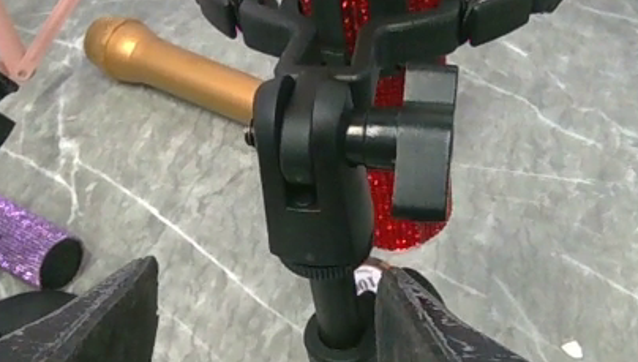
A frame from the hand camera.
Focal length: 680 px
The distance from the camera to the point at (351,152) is 0.120 metres.
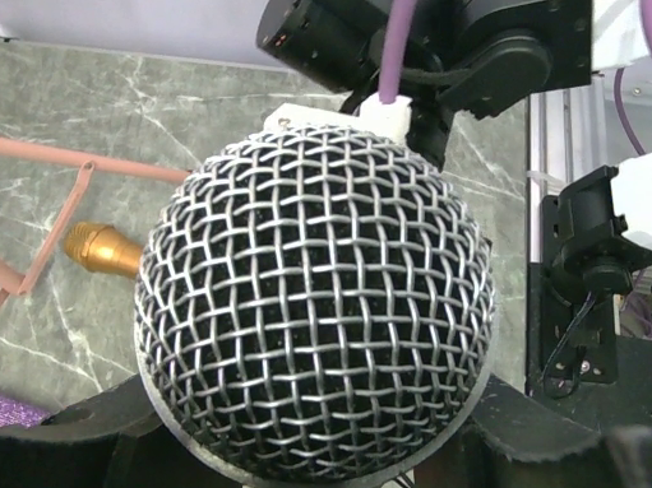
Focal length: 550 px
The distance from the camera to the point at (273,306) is 0.074 metres.
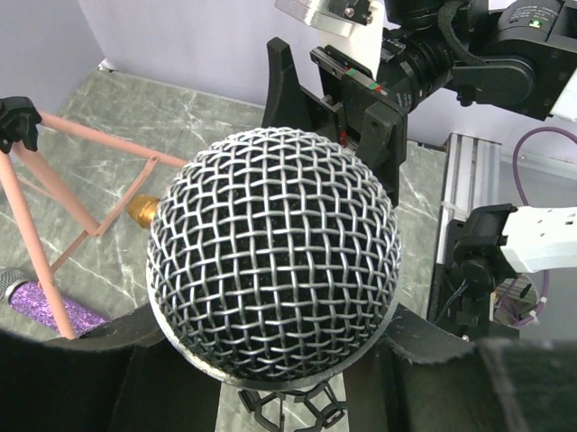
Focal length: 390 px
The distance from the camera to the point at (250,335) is 0.075 metres.
